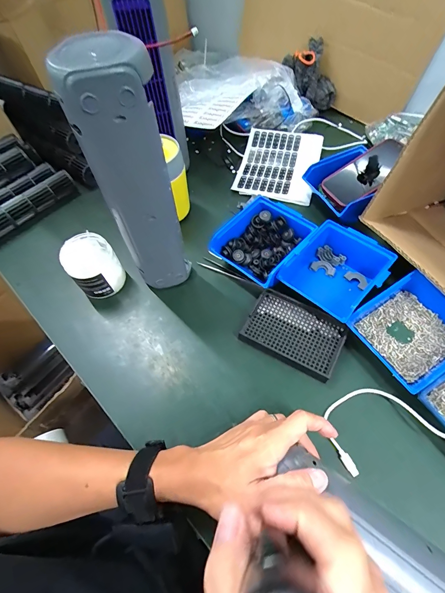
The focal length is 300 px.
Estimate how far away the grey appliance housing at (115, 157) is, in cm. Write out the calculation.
Opposite edges: (87, 32), (172, 287)
Physical size ≈ 33.6 cm
Size in the image = √((172 - 87)² + (287 - 32)²) = 269 px
Distance from the camera = focal length · physical size / size in the image = 300 · 33.6 / 269 = 37.5 cm
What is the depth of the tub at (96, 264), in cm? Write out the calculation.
Opposite edges: (74, 235), (111, 296)
Physical size ≈ 11.4 cm
Size in the image = √((111 - 74)² + (296 - 235)²) = 71 px
Distance from the camera = focal length · physical size / size in the image = 300 · 11.4 / 71 = 48.2 cm
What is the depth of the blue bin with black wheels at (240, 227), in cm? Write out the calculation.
Opposite edges: (284, 204), (238, 271)
Physical size ≈ 13.1 cm
Size in the image = √((284 - 238)² + (271 - 204)²) = 81 px
Distance from the camera = focal length · physical size / size in the image = 300 · 13.1 / 81 = 48.5 cm
